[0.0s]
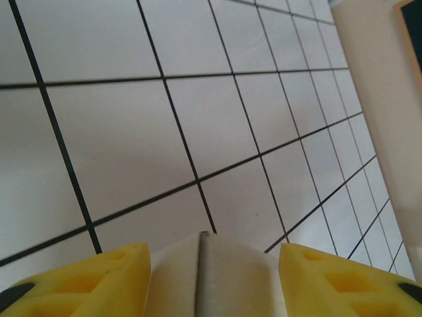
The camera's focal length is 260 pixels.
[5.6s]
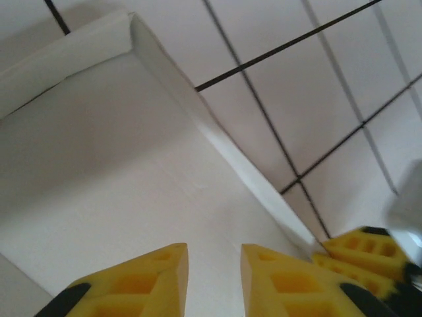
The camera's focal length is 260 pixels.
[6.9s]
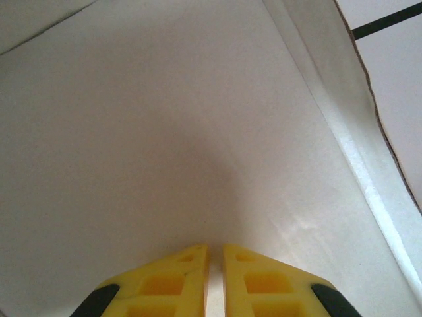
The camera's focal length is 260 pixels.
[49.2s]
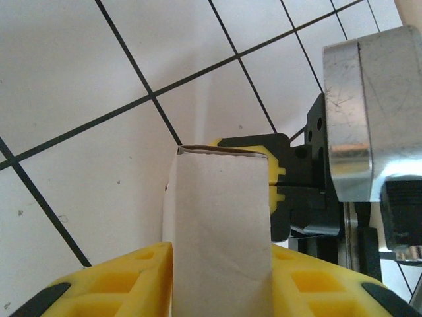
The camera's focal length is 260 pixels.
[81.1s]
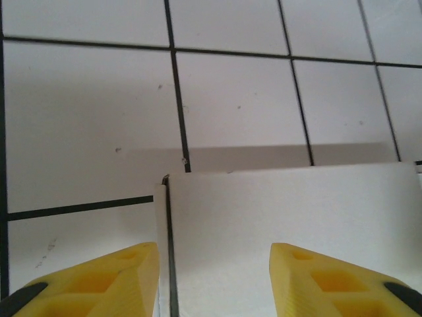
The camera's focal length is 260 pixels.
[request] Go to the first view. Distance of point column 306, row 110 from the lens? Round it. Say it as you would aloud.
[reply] Forty-one centimetres.
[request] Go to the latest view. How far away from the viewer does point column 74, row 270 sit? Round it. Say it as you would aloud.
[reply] Seven centimetres.
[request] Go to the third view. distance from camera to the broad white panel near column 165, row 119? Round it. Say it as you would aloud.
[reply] Nine centimetres.
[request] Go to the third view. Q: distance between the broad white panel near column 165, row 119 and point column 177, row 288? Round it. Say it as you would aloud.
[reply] Five centimetres.
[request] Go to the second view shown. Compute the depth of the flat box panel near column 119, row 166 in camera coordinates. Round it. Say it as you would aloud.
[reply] Sixteen centimetres.
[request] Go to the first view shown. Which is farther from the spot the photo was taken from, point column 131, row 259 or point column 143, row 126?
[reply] Point column 143, row 126.
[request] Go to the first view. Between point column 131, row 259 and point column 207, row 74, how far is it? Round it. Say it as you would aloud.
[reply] Twenty-four centimetres.
